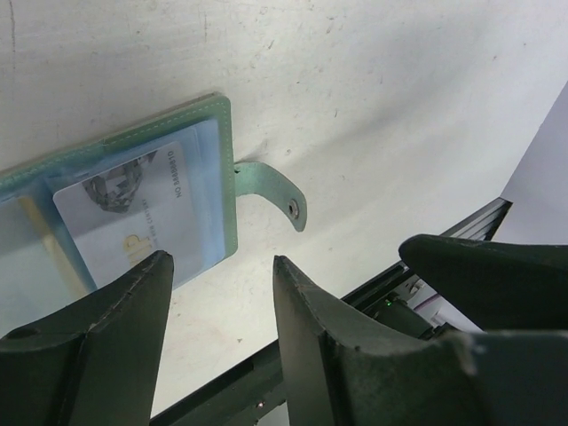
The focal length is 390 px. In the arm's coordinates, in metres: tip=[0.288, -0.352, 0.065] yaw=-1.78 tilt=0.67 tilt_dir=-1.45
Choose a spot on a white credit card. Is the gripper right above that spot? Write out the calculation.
White credit card: pixel (127, 209)
Where the gripper would land: (162, 202)
Error right in the image: about -0.017 m
Error up in the image: about 0.003 m
Image right, in the arm's axes = (cos(yaw), sin(yaw)) = (cos(-1.78), sin(-1.78)) = (-0.208, -0.978)
Image up, in the arm's axes = (-sin(yaw), cos(yaw)) = (0.978, -0.208)
Move = error right * image right + error up * image up = -0.017 * (-0.208, -0.978) + 0.003 * (0.978, -0.208) = (0.006, 0.016) m
New position = tip + move = (0.288, -0.352) + (0.006, 0.016) = (0.294, -0.336) m
Length of the move = sqrt(0.006^2 + 0.016^2) = 0.017 m
Lined up (within 0.02 m)? 0.017 < 0.02, so yes
